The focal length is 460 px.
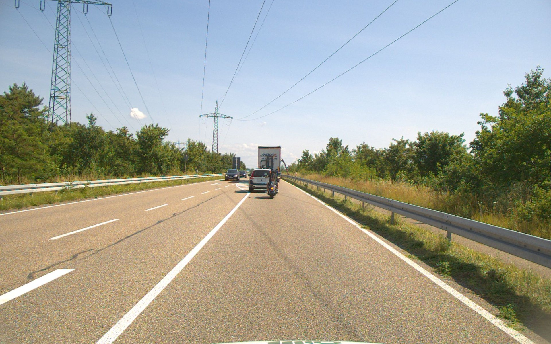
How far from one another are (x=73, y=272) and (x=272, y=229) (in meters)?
5.93

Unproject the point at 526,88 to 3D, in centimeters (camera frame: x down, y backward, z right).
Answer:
(-445, -2669, 1417)

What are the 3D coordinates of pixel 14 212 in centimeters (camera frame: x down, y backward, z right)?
(135, -1510, -866)

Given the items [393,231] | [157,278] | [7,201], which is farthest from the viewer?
[7,201]

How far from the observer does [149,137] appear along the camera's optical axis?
170 feet

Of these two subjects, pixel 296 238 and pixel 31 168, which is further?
pixel 31 168

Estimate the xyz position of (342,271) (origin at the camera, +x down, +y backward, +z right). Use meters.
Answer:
(1.49, -7.07, 0.95)

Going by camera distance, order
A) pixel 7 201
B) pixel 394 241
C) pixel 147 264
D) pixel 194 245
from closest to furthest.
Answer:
pixel 147 264
pixel 194 245
pixel 394 241
pixel 7 201

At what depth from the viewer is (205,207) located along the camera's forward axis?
59.7 feet

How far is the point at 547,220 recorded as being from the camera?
40.6ft

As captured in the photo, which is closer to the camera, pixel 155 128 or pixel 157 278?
pixel 157 278

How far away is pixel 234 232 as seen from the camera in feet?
36.7

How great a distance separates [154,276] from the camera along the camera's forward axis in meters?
6.50

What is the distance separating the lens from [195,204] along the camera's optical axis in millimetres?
19966

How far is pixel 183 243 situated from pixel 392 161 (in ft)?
158

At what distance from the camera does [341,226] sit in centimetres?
1286

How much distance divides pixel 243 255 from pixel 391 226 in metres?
5.38

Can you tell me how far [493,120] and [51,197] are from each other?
17708 mm

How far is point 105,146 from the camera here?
39.9 metres

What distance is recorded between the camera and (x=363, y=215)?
1506 centimetres

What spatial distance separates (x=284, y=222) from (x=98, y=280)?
772 cm

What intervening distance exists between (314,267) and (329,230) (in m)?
4.61

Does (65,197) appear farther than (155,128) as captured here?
No
